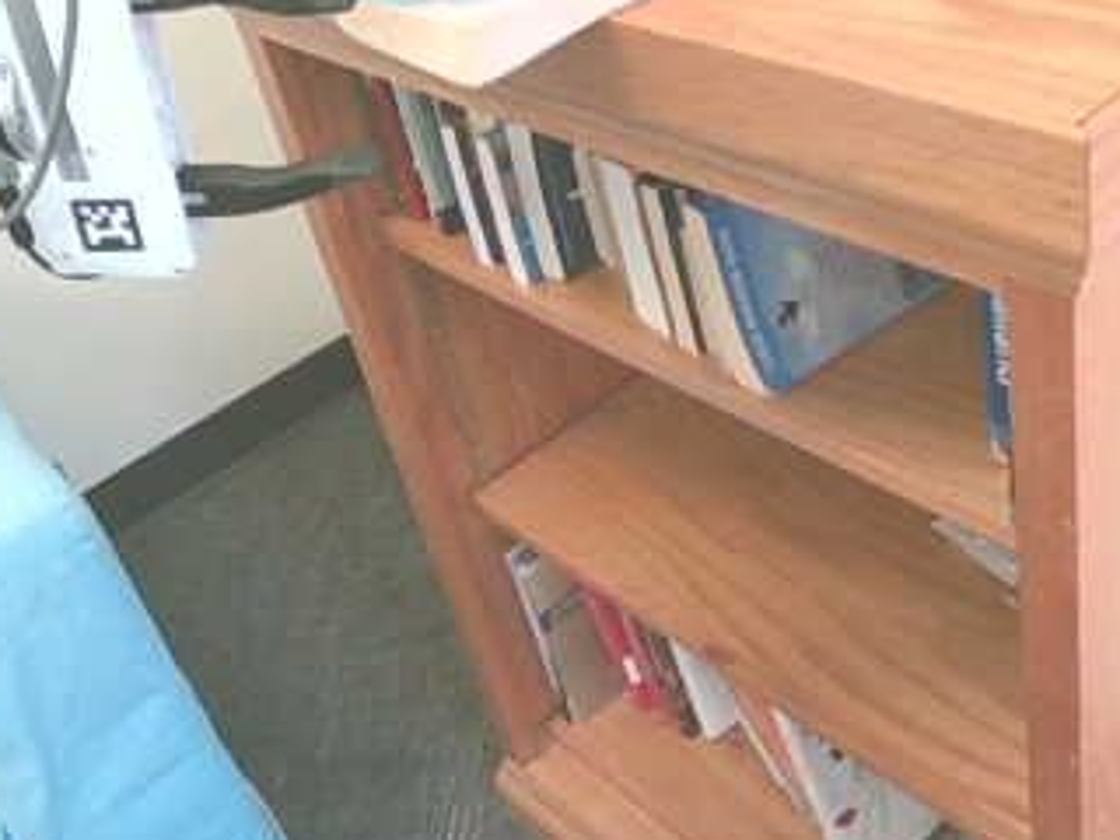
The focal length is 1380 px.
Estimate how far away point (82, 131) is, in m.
0.66
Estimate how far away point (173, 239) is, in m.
0.70
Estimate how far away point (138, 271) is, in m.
0.71
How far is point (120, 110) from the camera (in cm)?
65.8
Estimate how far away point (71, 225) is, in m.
0.70
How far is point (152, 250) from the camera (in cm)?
70.3
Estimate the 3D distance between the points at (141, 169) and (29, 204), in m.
0.06
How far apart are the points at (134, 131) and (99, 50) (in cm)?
4.3
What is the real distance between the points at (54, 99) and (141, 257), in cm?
9.1
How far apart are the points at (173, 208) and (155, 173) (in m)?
0.02
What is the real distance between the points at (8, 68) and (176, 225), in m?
0.11
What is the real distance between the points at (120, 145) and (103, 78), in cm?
3.6
